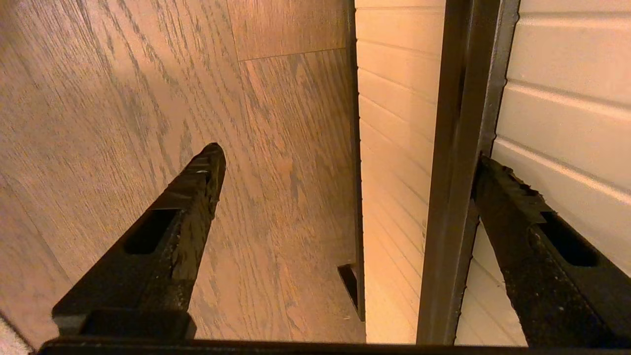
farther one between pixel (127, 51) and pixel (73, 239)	pixel (73, 239)
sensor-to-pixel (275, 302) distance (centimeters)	50.9
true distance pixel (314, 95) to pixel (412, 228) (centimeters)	21.2
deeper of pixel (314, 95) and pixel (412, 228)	pixel (314, 95)
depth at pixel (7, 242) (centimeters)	34.8
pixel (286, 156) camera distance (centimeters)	39.7
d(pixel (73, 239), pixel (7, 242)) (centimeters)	6.0
